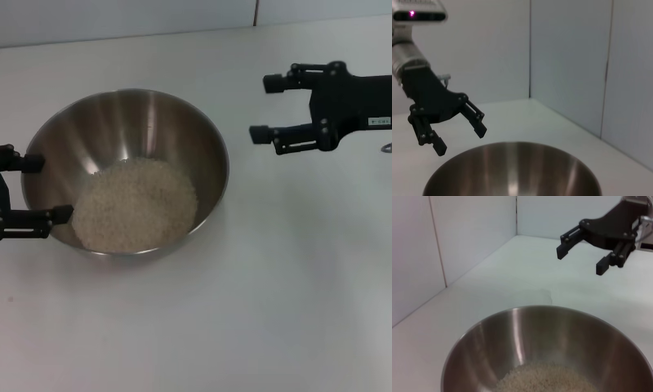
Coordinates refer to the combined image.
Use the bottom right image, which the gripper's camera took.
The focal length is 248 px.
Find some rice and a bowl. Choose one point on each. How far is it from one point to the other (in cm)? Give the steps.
Rice: pixel (547, 384), depth ~ 34.8 cm
Bowl: pixel (527, 335), depth ~ 36.7 cm
Difference across the image ~ 7.0 cm
Depth difference = 36.7 - 34.8 = 1.9 cm
Distance = sqrt(difference across the image**2 + depth difference**2) = sqrt(7.0**2 + 1.9**2) = 7.3 cm
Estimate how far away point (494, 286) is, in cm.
58.2
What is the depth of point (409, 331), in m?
0.452
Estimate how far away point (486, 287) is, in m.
0.579
